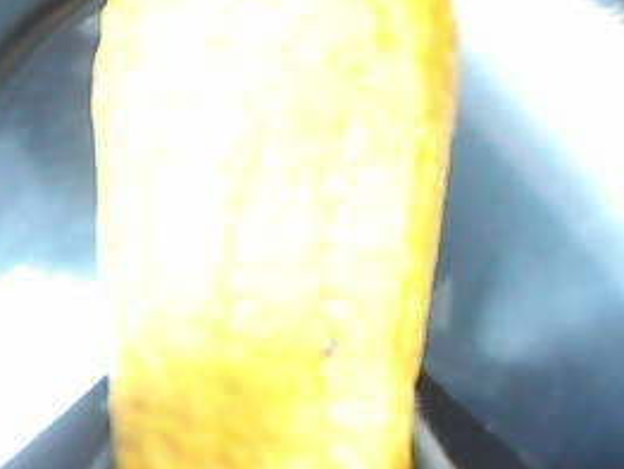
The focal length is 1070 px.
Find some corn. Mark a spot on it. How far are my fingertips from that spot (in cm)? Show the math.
Where the fingertips would meet: at (261, 389), depth ≈ 13.4 cm
Corn: at (272, 332), depth ≈ 9.9 cm
Forward = object depth - fingertip depth = 9.9 - 13.4 = -3.5 cm
Right of the fingertips ≈ 0.1 cm
Down from the fingertips ≈ -1.2 cm
Total distance = √(forward² + right² + down²) = √((-3.5)² + 0.1² + (-1.2)²) = 3.7 cm
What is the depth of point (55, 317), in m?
0.167
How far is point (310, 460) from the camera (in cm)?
10.0
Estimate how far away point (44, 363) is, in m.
0.167
